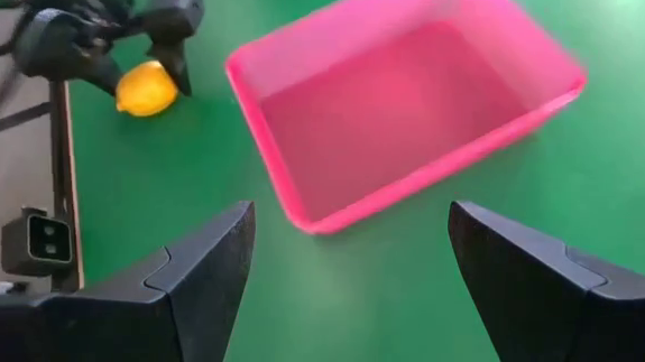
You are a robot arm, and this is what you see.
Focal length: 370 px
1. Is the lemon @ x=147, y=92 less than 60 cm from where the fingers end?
Yes.
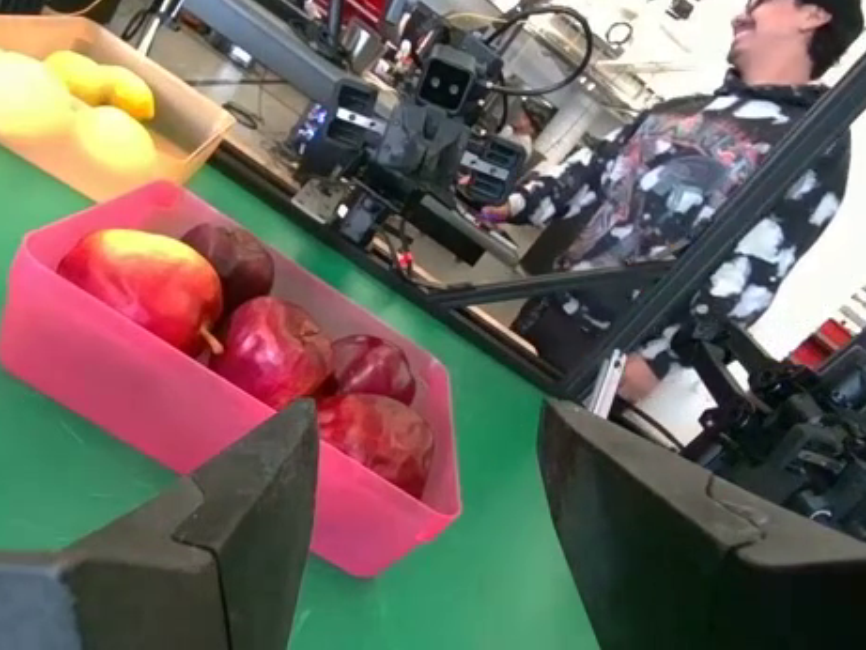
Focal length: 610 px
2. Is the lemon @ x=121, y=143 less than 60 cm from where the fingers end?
Yes.
